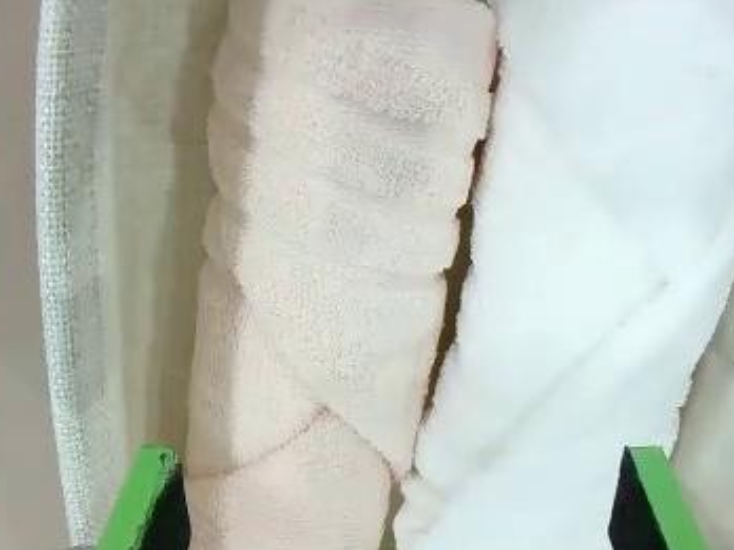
how far away is the pale peach roll near (319, 285) from the camera in this shot
I need it in cm.
Its depth is about 19.8 centimeters.
In this photo, does the white roll near (612, 245) lie less than 10 centimeters from the point the shot was taken from? (Y/N)
N
Along the viewing direction, how far away is point (600, 352) in cm?
Somewhere near 19.2 centimeters.
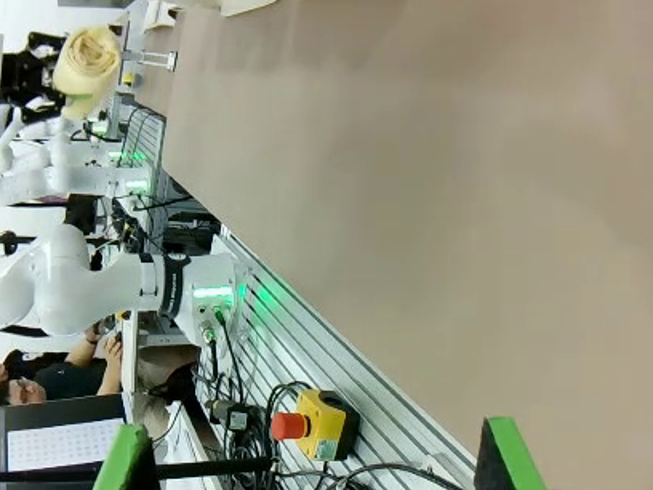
how far away is point (437, 391) from the camera in this shot
I need it in cm.
Its depth is about 39.1 centimeters.
In this photo, does the red stop button near (288, 423) lie less than 40 centimeters from the point the shot was taken from? (Y/N)
N
Along the viewing direction, how far away is point (245, 95) in cm?
Somewhere near 78.6 centimeters.
